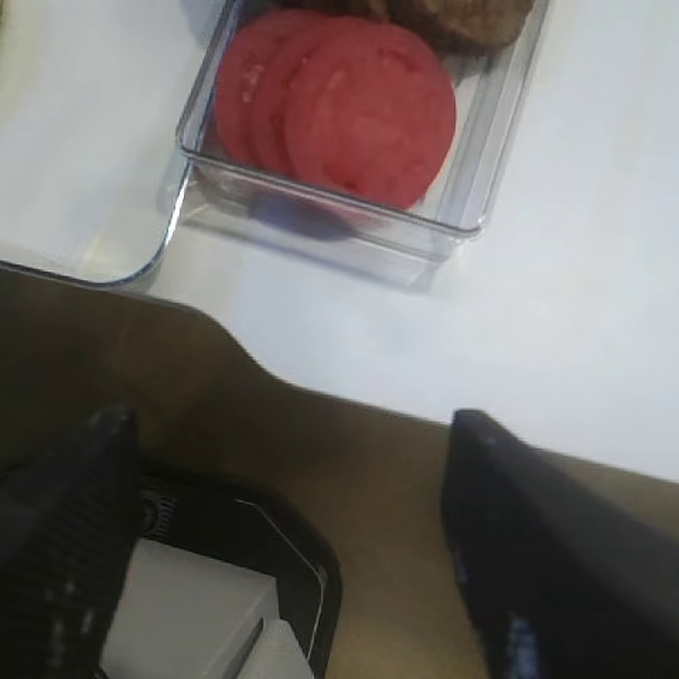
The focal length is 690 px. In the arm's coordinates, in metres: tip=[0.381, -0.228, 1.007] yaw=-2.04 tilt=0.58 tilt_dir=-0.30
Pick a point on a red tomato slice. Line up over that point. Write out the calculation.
Red tomato slice: pixel (371, 112)
Spot straight below the gripper: (359, 454)
Gap right in the picture ~ 0.018 m
Gap up in the picture ~ 0.140 m
Picture right, in the arm's axes = (cos(yaw), sin(yaw)) = (cos(-2.04), sin(-2.04)) = (-0.452, -0.892)
Picture up, in the arm's axes = (-sin(yaw), cos(yaw)) = (0.892, -0.452)
Move = gap right * picture right + gap up * picture up = 0.018 * (-0.452, -0.892) + 0.140 * (0.892, -0.452) = (0.117, -0.079) m
Target = tip + move = (0.381, -0.228) + (0.117, -0.079) = (0.498, -0.307) m
Distance to move = sqrt(0.117**2 + (-0.079)**2) = 0.141 m
Lined up before moving (within 0.02 m)? 0.141 >= 0.02, so no
